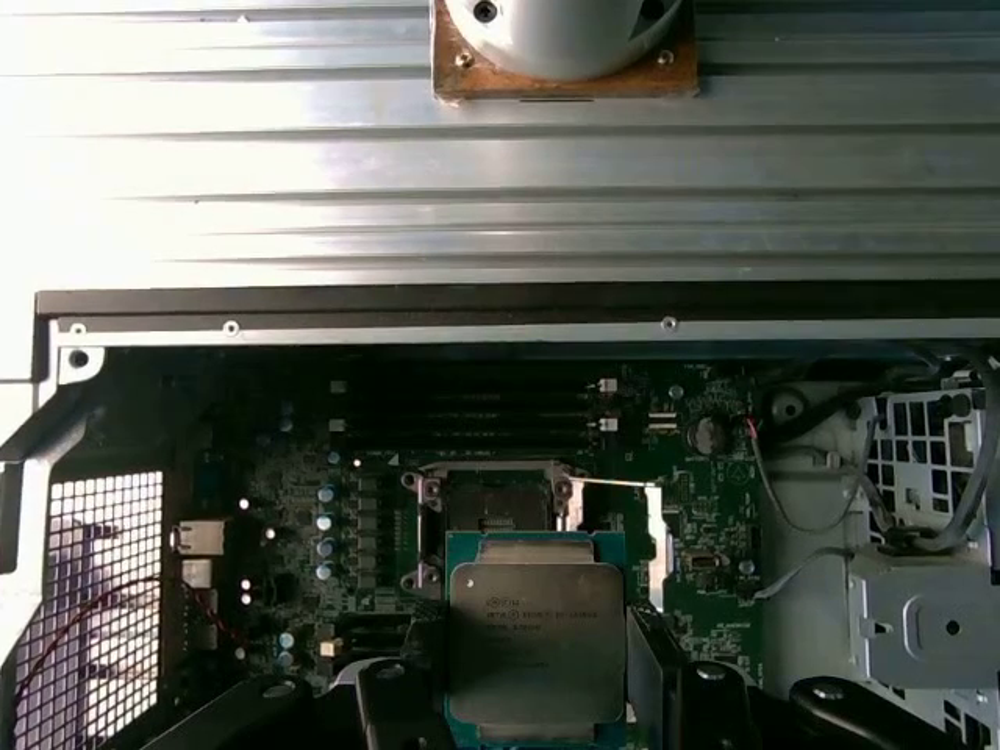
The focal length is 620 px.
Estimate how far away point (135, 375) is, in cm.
23.4
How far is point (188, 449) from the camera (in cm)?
32.2
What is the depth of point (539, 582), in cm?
15.1
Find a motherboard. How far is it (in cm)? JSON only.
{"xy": [366, 461], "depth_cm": 33.9}
